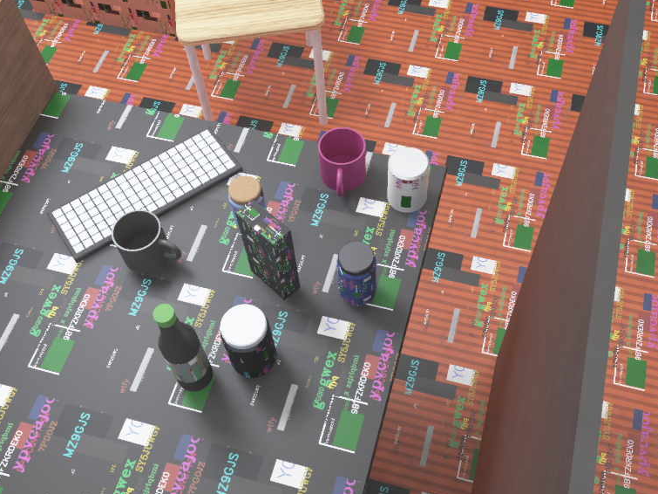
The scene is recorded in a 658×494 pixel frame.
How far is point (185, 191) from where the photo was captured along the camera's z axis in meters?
1.482

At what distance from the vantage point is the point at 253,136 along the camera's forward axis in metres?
1.566

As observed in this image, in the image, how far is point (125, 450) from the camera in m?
1.241

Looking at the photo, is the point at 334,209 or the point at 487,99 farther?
the point at 487,99

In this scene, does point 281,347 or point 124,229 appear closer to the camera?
point 281,347

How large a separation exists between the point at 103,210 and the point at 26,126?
0.286 metres

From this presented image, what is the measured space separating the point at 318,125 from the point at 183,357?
1.617 meters

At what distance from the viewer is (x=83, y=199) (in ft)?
4.869

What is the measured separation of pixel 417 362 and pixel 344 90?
1058mm

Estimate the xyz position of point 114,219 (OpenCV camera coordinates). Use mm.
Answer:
(-402, -51, 1456)

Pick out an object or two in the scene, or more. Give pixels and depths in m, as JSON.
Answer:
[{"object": "box", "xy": [268, 249], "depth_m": 1.236}, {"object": "can", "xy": [408, 179], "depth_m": 1.360}, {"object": "bottle", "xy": [182, 350], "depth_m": 1.163}, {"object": "keyboard", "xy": [144, 190], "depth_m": 1.488}]

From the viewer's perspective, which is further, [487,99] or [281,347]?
[487,99]

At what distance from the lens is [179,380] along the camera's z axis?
4.143ft

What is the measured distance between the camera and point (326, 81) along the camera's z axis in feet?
9.093

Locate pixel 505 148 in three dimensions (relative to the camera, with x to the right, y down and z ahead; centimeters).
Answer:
(59.0, -32.7, 257.5)

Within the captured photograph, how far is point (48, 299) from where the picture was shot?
139.3cm

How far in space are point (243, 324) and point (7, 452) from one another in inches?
17.36

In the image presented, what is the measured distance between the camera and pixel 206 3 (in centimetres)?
233.8
